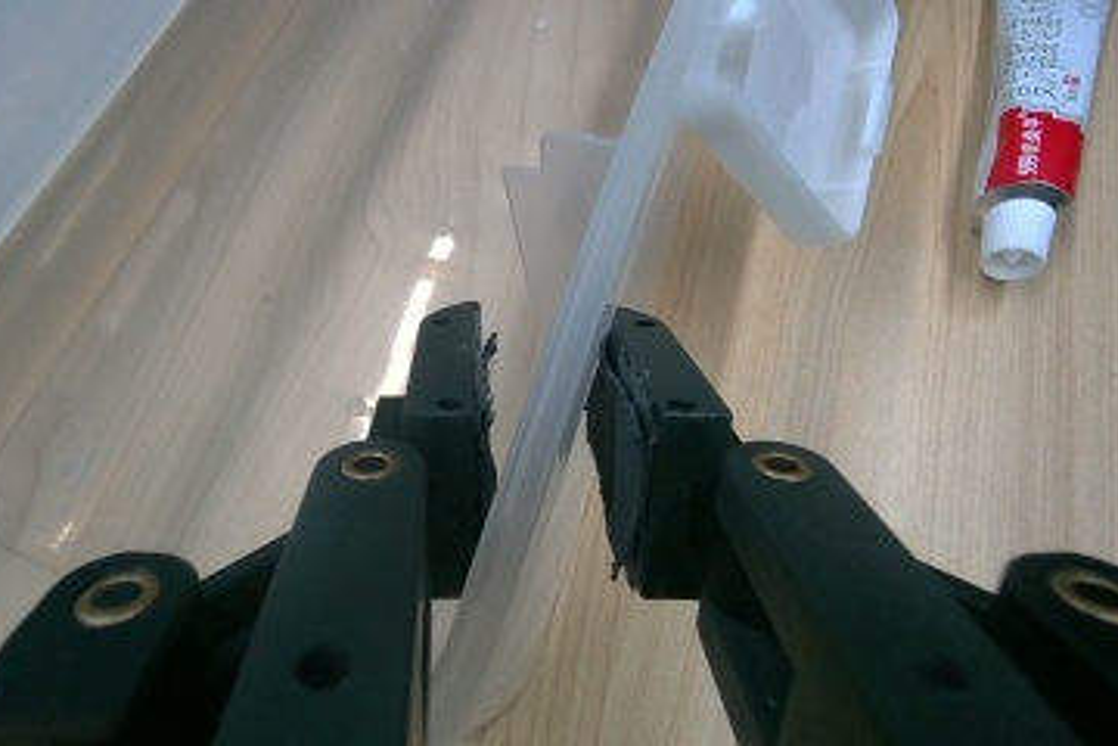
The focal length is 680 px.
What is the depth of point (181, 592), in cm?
6.0
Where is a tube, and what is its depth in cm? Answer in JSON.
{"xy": [1051, 119], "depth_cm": 17.7}
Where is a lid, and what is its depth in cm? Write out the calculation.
Pixel: (1020, 219)
Endpoints: (1018, 200), (1018, 278)
Size in the image = 278 - 200 = 78 px
Actual size ~ 2.0 cm
Distance from the camera = focal length * actual size / size in the image = 680 * 2.0 / 78 = 17.4 cm
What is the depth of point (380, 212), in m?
0.224
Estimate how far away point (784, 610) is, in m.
0.060
